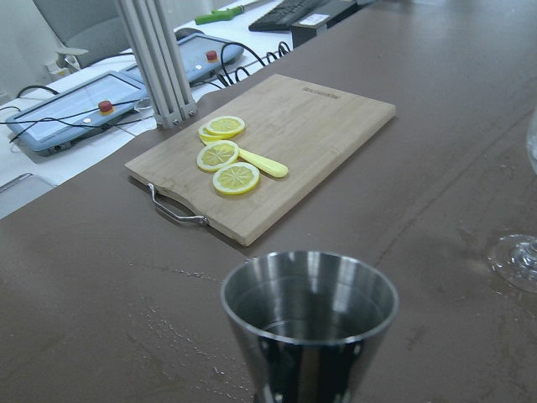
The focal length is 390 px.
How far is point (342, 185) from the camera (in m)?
0.463
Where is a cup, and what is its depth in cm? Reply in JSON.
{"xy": [310, 312], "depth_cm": 19.5}
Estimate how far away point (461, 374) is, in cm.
29.8
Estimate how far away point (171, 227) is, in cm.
45.2
